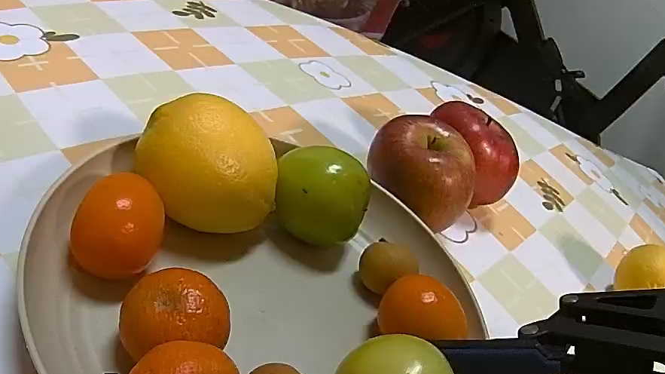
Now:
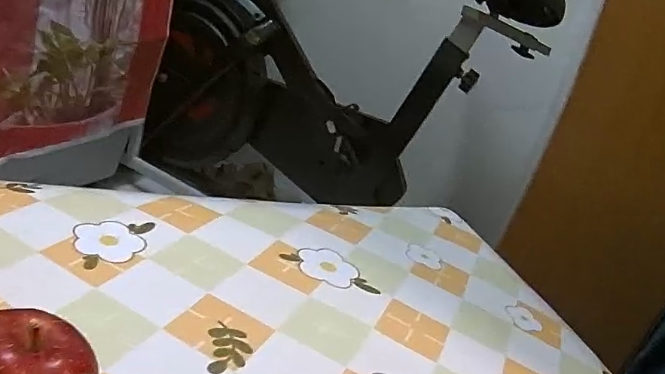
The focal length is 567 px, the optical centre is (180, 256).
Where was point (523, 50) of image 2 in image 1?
out of view
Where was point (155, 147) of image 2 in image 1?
hidden
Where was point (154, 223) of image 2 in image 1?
[483, 100]
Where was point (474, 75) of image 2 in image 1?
out of view
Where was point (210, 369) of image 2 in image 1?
[545, 206]
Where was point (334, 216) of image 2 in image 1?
[592, 144]
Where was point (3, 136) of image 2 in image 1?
hidden
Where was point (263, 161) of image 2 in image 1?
hidden
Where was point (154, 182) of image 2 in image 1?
hidden
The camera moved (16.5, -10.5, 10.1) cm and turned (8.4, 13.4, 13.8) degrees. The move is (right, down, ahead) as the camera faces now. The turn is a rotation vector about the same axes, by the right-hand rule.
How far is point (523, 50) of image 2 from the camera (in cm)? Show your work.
Same point in image 1: out of view, so can't triangulate
Depth by eye ≈ 93.2 cm
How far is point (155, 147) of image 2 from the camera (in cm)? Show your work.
Same point in image 1: hidden, so can't triangulate
Depth by eye ≈ 151.9 cm
